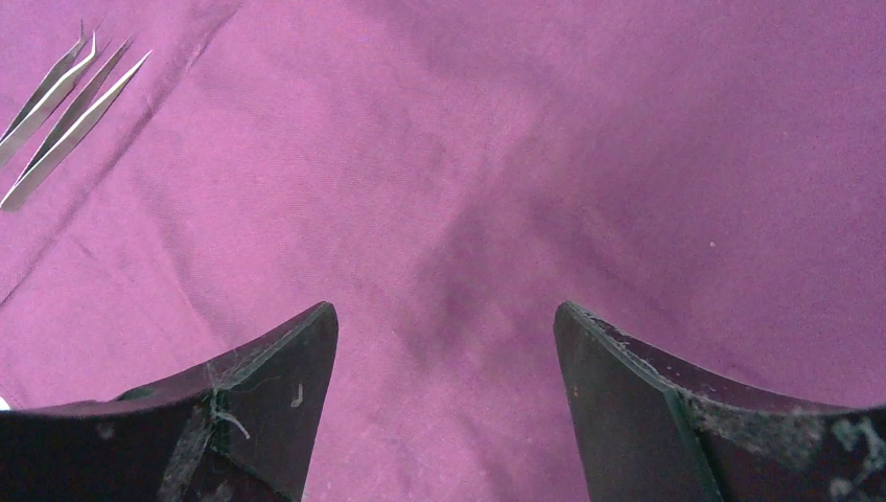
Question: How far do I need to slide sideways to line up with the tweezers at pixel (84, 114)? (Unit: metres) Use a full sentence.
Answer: The off-center distance of the tweezers at pixel (84, 114) from the gripper centerline is 0.215 metres to the left.

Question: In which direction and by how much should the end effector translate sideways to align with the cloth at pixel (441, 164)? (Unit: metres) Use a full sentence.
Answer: For the fingers to line up with the cloth, the hand should shift 0.002 metres to the left.

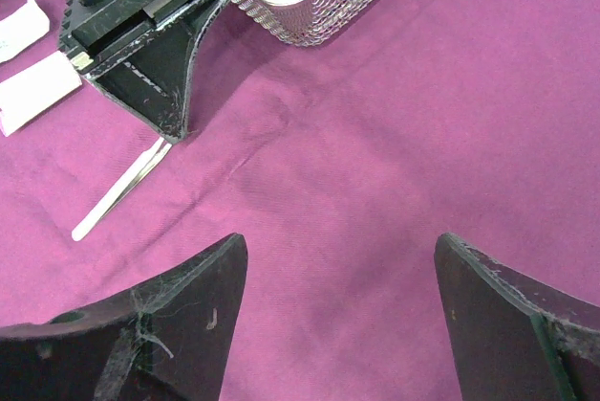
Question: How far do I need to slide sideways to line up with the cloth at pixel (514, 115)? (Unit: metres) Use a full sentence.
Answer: The off-center distance of the cloth at pixel (514, 115) from the gripper centerline is 0.123 metres to the right.

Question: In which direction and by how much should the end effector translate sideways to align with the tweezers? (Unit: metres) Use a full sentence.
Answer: For the fingers to line up with the tweezers, the hand should shift 0.146 metres to the left.

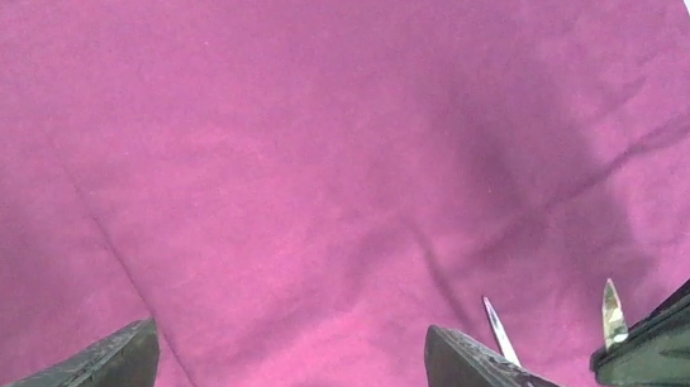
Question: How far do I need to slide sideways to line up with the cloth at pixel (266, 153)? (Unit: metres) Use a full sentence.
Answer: The off-center distance of the cloth from the gripper centerline is 0.020 metres to the left.

